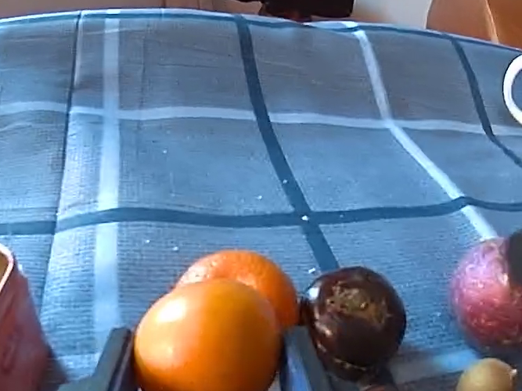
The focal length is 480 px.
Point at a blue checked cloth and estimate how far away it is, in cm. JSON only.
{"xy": [119, 145], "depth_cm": 28.1}
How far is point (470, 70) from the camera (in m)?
0.372
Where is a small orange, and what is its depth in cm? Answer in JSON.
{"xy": [210, 339], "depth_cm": 10.1}
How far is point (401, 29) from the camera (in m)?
0.380
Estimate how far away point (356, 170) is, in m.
0.291
